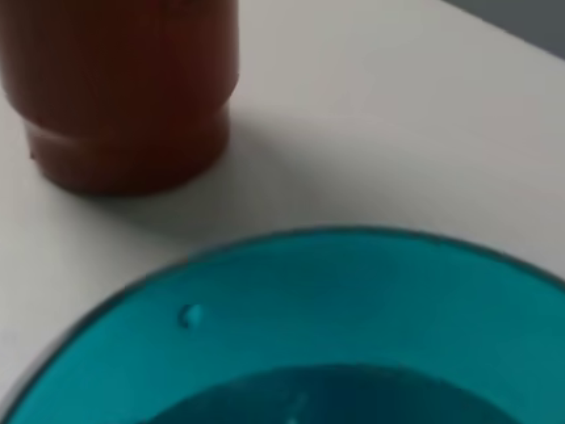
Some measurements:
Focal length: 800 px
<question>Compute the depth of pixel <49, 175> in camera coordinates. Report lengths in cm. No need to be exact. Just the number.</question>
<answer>27</answer>
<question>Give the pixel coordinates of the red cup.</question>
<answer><111, 58></answer>
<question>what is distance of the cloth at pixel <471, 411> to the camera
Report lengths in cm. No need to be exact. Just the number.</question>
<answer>cloth not found</answer>
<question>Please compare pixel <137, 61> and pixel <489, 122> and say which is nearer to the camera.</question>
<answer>pixel <137, 61></answer>
